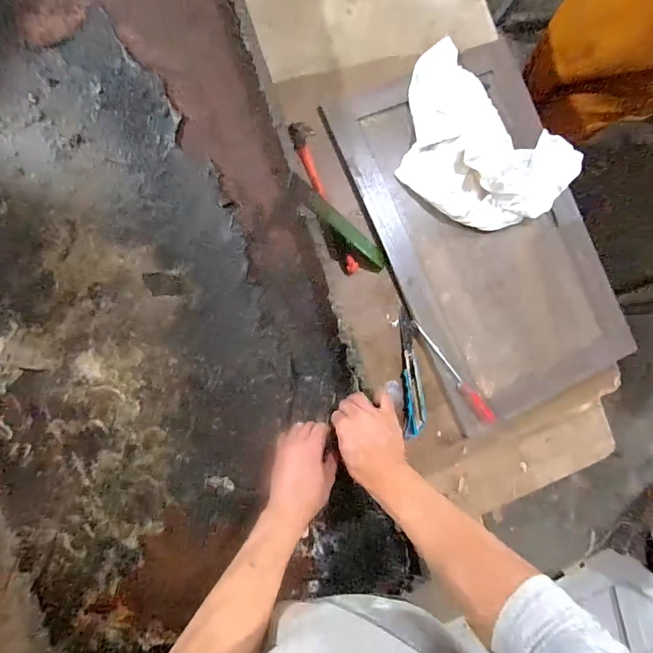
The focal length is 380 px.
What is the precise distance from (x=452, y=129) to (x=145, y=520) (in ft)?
2.698

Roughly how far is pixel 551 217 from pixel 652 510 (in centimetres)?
140.2

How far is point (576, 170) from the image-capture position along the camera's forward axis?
70.8 cm

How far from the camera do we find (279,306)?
0.611m

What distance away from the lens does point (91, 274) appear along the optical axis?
590 millimetres

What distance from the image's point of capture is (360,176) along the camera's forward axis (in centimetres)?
65.9

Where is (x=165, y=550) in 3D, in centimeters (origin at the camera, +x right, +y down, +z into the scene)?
(-25.6, 35.6, 59.7)

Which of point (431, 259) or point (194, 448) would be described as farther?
point (431, 259)

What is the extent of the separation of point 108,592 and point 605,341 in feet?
3.175

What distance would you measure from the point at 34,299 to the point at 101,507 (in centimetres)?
33.8

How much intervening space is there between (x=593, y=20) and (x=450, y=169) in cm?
52.6

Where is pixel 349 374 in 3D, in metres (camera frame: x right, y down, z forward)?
(0.035, 0.073, 0.575)

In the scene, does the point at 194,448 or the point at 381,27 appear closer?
the point at 194,448

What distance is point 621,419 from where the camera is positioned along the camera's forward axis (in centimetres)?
147.8

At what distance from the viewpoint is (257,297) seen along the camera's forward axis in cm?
61.1

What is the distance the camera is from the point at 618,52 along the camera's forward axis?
749 millimetres

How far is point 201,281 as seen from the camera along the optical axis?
60.5cm

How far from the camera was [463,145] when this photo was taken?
0.637 metres

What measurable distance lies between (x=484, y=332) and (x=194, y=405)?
526mm

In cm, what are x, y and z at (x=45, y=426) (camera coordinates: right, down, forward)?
(-43.7, 15.5, 58.4)

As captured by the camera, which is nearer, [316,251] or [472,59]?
[316,251]
